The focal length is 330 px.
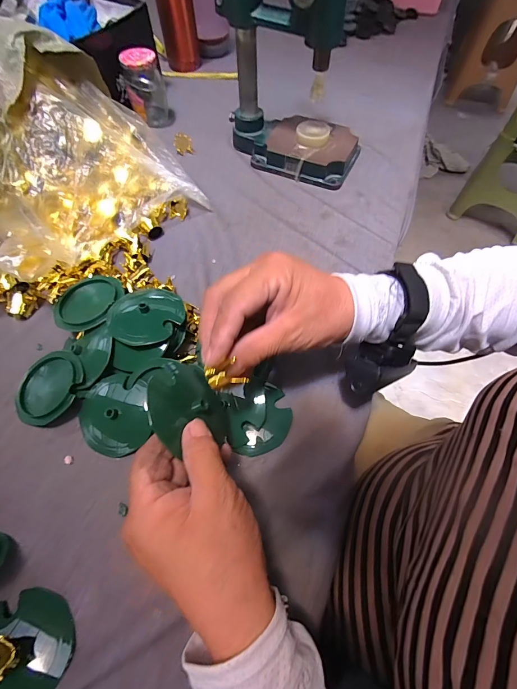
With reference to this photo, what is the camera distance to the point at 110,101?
507 mm

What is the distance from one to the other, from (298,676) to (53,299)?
1.331 ft

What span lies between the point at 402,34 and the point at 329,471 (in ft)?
3.53

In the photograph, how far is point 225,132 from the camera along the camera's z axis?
611mm

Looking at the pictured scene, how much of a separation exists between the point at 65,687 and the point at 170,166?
1.875 ft

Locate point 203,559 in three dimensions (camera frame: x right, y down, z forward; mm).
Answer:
(-29, 113, 170)

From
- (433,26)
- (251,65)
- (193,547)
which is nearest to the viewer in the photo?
(193,547)

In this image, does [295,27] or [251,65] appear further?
[251,65]

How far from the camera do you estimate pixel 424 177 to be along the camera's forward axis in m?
1.79

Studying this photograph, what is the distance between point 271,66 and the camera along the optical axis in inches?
26.54

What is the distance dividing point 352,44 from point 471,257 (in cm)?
80.7

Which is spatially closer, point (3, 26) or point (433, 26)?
point (3, 26)

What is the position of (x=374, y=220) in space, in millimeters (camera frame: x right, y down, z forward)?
(166, -176, 484)

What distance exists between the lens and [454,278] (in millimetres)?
269

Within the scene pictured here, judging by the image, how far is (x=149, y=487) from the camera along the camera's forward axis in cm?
18.8

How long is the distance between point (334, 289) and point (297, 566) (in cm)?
21.9

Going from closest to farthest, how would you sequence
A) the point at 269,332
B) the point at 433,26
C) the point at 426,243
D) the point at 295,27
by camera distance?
1. the point at 269,332
2. the point at 295,27
3. the point at 433,26
4. the point at 426,243

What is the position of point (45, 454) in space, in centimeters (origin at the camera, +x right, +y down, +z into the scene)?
(-20.1, 10.5, 31.4)

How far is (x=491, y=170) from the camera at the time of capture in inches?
55.65

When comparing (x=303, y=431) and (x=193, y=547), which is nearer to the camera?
(x=193, y=547)

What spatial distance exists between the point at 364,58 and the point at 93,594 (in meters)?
1.04

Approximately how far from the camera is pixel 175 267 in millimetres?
437

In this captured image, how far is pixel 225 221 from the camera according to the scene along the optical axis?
48.0 cm
